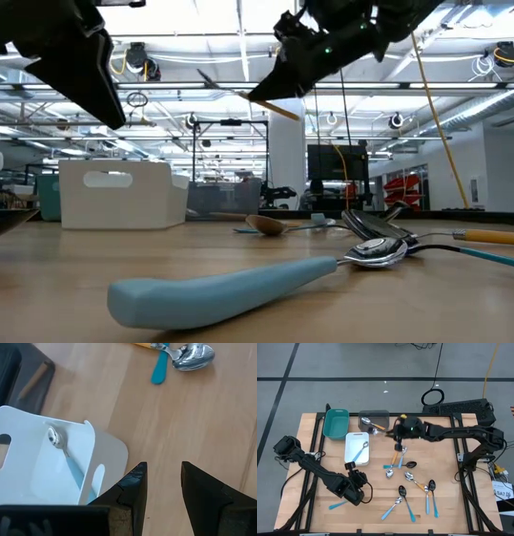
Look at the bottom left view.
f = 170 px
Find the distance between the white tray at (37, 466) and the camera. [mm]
It's about 314 millimetres away.

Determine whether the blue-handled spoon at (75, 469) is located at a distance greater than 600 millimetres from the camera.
No.

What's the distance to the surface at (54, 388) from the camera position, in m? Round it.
It's 0.35 metres away.

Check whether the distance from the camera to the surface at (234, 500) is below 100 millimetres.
Yes.

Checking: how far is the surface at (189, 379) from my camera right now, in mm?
The camera is 217 millimetres from the surface at (189, 379).

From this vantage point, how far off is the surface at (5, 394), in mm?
About 418 millimetres from the camera.

